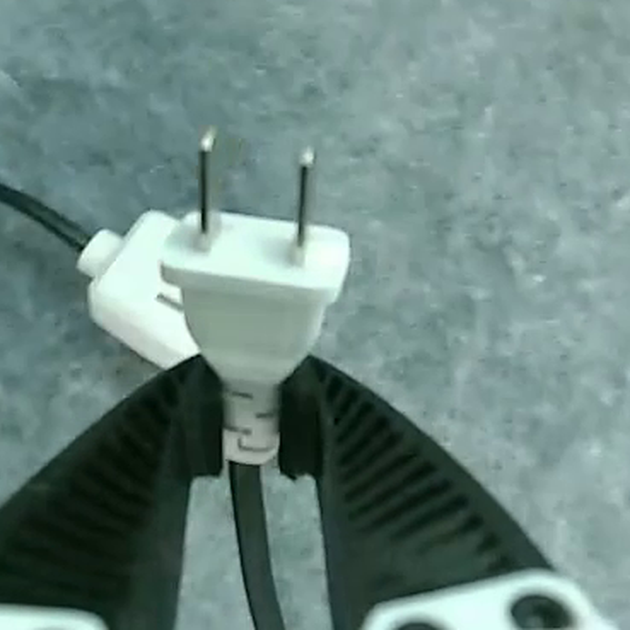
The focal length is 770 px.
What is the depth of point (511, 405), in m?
0.196
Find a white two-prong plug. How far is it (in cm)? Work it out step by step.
Pixel: (256, 280)
Opposite edges: (160, 266), (321, 324)
Apparent span = sqrt((321 - 160)**2 + (324 - 266)**2) = 171 px
True span ~ 2.2 cm
Depth = focal length * true span / apparent span = 770 * 2.2 / 171 = 9.9 cm
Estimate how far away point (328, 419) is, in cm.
10.9
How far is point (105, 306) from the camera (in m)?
0.176
